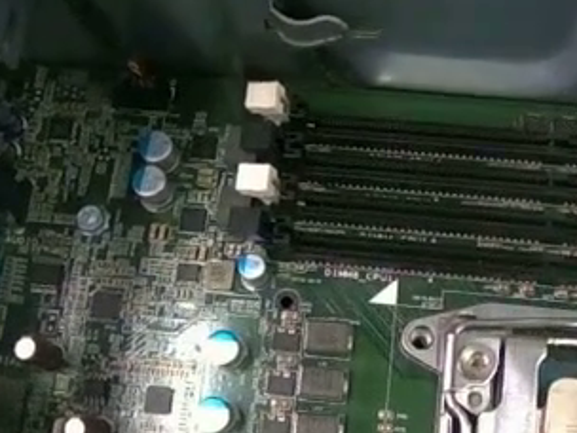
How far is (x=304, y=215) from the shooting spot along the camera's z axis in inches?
7.11

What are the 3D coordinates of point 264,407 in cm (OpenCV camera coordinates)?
(-0.5, 4.4, 17.0)

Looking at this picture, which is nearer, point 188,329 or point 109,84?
point 188,329

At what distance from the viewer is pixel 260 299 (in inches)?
7.01

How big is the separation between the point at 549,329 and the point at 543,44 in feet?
0.215

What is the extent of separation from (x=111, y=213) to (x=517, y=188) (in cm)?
9.9

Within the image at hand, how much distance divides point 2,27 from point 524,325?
0.412 ft

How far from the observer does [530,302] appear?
0.171m

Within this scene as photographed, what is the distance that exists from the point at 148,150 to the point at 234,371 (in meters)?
0.056

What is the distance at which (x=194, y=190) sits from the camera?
7.43 inches

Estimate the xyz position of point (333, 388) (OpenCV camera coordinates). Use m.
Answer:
(0.010, 0.039, 0.167)

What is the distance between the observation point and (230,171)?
0.621 feet

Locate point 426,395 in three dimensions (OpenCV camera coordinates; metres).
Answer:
(0.031, 0.041, 0.167)

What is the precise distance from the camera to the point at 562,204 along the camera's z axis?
177mm

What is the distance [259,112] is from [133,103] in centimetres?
3.9

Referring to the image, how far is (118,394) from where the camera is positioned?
6.87 inches

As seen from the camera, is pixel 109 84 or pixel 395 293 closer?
pixel 395 293

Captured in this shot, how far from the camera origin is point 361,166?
0.604 ft

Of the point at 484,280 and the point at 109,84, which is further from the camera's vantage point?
the point at 109,84

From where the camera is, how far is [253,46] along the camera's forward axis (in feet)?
0.611
